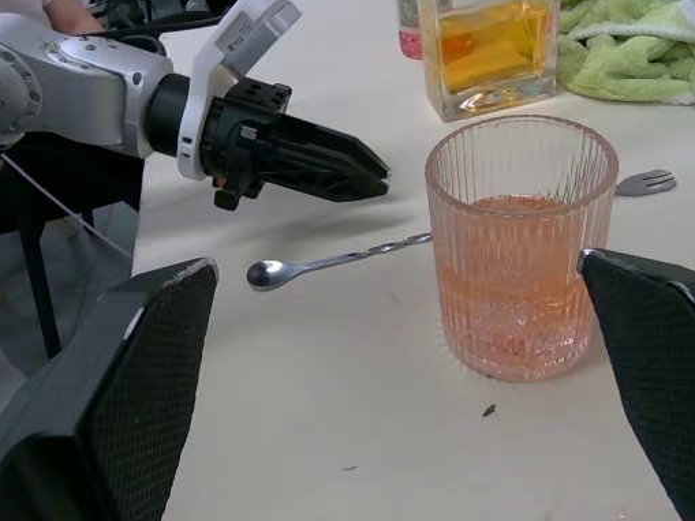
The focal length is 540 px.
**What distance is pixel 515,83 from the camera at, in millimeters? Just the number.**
389

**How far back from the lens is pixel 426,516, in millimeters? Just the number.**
200

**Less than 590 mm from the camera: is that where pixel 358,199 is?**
yep

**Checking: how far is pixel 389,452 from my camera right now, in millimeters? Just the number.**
220

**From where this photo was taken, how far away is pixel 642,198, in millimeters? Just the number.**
303

